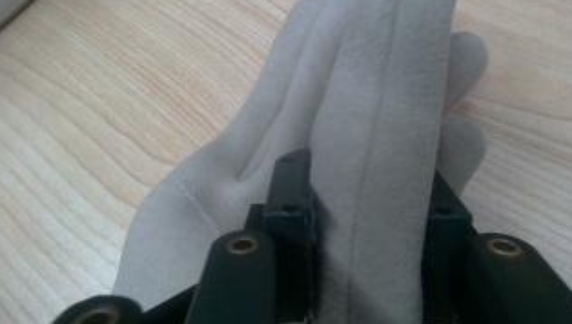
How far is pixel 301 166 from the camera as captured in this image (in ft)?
0.305

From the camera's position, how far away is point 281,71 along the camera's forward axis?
0.135 m

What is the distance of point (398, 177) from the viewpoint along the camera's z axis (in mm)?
77

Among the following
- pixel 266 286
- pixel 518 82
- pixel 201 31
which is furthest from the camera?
pixel 201 31

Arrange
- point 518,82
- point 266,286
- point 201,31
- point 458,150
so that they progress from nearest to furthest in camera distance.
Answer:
point 266,286
point 458,150
point 518,82
point 201,31

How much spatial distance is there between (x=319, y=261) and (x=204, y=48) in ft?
0.379

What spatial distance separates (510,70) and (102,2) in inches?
7.11

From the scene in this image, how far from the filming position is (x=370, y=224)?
77mm

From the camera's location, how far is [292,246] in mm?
76

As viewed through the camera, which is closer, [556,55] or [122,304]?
[122,304]

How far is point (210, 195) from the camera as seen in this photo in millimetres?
121

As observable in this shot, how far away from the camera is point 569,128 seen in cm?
11.8

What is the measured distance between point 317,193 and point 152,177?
0.081m

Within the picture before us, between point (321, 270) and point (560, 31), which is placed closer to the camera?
point (321, 270)

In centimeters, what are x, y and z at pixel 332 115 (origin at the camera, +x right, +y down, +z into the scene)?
(1.0, -1.0, 8.8)

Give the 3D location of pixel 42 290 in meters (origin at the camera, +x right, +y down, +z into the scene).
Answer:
(-0.081, 0.043, 0.135)

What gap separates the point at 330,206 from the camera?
0.082 metres

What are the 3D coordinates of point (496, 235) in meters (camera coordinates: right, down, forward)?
(0.039, 0.014, 0.071)

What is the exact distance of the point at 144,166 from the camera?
14.7 centimetres

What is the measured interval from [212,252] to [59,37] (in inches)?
6.58

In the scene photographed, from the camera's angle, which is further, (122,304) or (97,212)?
(97,212)

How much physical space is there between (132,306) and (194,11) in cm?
14.6

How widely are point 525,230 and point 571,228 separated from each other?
0.012m
